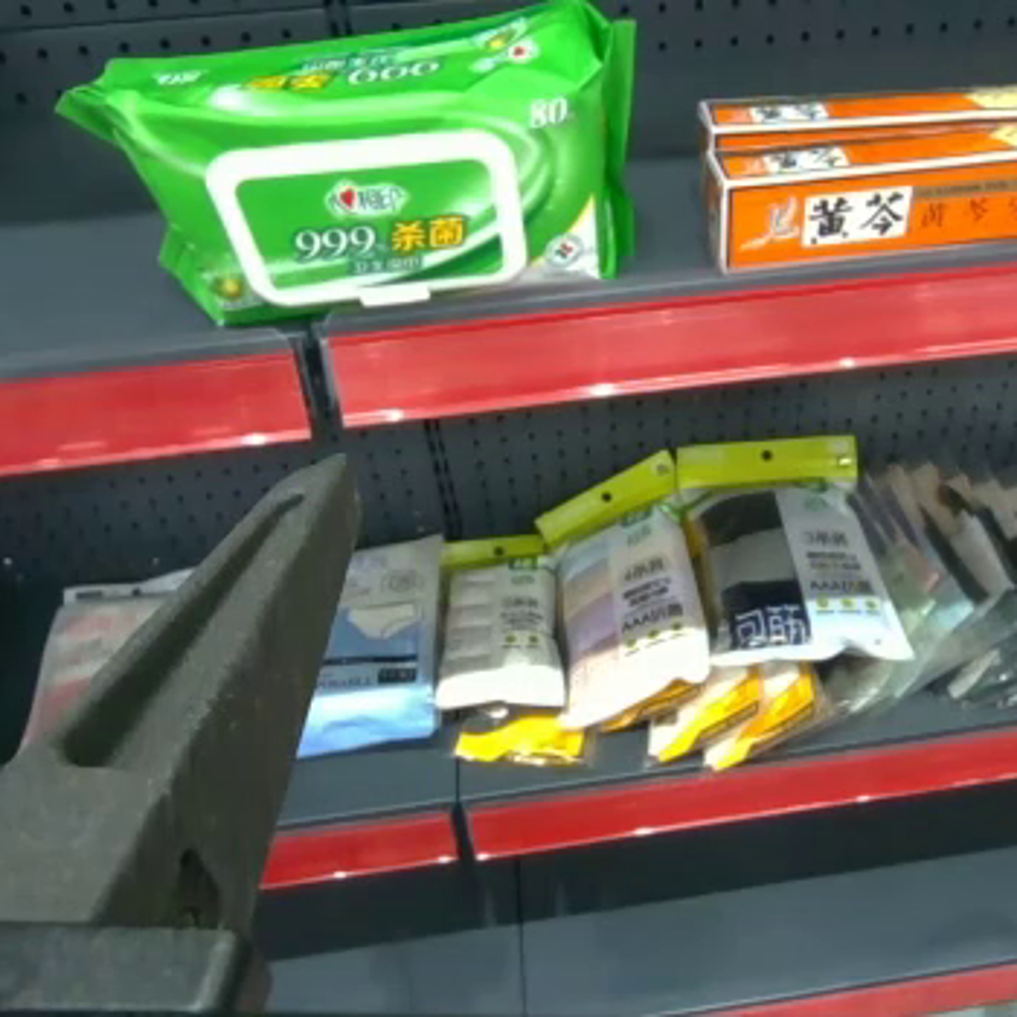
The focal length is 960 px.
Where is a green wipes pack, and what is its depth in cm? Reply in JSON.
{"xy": [379, 169], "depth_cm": 36.4}
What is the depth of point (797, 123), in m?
0.448
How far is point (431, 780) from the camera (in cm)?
71.8
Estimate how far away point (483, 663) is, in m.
0.735
